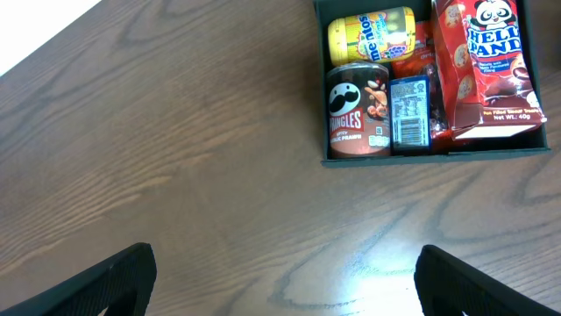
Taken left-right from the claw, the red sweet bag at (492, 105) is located 0.175 metres right.
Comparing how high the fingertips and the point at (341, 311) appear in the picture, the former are higher.
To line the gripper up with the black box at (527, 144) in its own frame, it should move 0.222 metres right and 0.029 metres down.
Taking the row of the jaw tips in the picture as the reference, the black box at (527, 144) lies above it.
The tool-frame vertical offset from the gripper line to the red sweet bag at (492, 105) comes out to 0.008 metres up.
